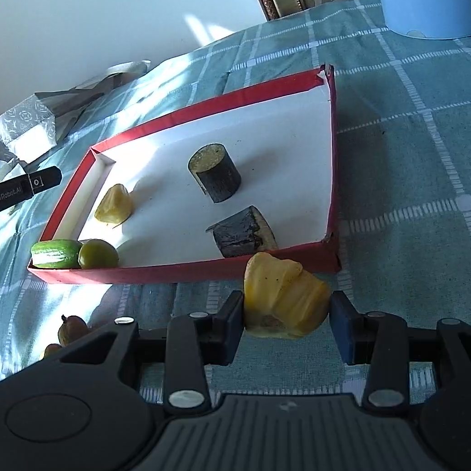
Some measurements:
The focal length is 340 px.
Q: How wide should I open the fingers to get around the wrinkled yellow fruit chunk at x=286, y=299, in m?
A: 0.03 m
